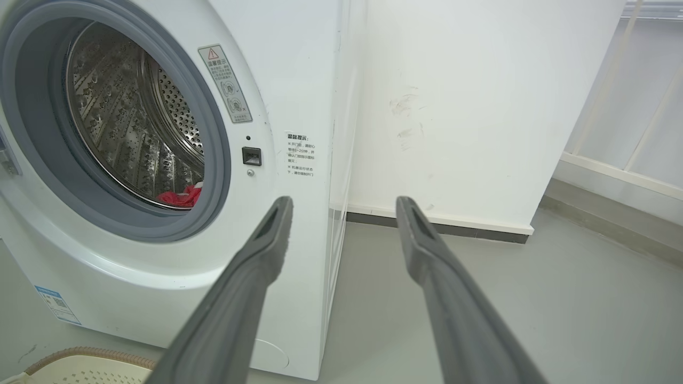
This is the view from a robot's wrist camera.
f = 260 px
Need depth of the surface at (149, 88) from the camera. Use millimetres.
Close to 664 millimetres.
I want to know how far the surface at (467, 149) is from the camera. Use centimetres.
Roughly 85.1 centimetres from the viewpoint.
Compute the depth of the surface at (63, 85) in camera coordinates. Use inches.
The camera is 15.8 inches from the surface at (63, 85).
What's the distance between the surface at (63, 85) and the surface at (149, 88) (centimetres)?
Close to 28.1 centimetres.
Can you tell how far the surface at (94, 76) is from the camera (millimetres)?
It's about 546 millimetres away.
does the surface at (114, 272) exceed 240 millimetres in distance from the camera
Yes.
